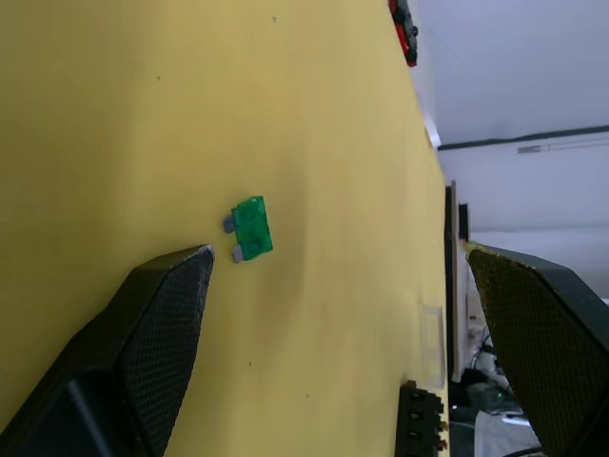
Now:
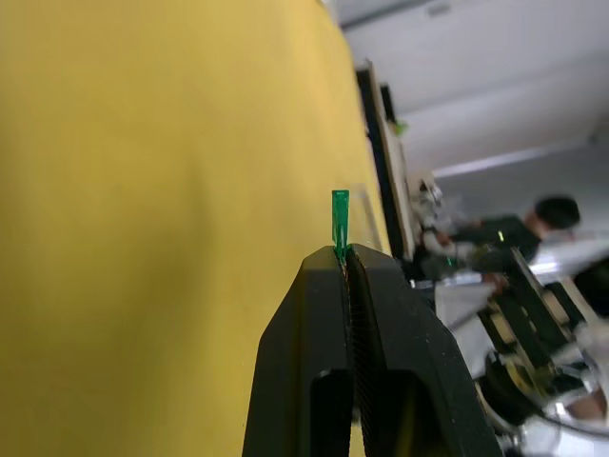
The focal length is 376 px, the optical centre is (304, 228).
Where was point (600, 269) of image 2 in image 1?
out of view
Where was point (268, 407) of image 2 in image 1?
on the gripper
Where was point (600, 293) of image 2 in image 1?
out of view
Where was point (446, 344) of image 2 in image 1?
on the gripper
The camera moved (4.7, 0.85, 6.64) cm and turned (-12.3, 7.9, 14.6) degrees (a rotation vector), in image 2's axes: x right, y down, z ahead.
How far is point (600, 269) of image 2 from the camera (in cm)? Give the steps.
In image 1: out of view, so can't triangulate
Depth by eye ≈ 24.0 cm
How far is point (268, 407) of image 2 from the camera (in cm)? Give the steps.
In image 1: it moves with the camera, so can't triangulate
Depth by eye ≈ 5.8 cm
